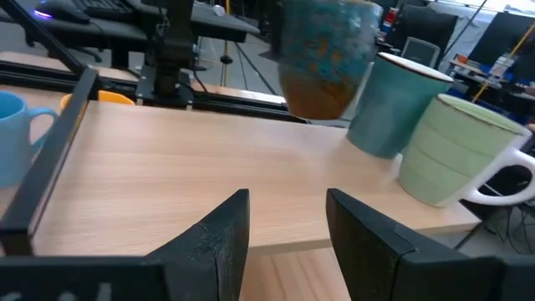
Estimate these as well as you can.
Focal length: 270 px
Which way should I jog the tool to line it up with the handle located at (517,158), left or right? Right, I think.
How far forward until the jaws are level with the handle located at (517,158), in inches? That'd be 5.4 in.
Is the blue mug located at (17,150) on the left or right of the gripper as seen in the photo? Left!
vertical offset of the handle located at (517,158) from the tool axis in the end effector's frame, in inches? In the end effector's frame, the vertical correction needed to align with the handle located at (517,158) is 1.5 in down.
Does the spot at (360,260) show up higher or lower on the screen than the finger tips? In the photo, the spot at (360,260) appears lower than the finger tips.
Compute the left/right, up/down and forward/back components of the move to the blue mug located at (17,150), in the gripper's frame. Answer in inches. You'd move 12.5 in to the left, 2.3 in down and 8.4 in forward.
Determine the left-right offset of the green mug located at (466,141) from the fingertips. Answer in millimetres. Maybe 175 mm to the right.
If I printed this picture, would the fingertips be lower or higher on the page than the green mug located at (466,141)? In the picture, the fingertips appear lower than the green mug located at (466,141).
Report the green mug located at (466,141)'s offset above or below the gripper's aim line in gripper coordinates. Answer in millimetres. Move the gripper 23 mm down.
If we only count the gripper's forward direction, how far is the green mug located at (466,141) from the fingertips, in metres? Around 0.140 m forward.
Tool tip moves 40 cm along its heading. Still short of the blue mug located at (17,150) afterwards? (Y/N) N
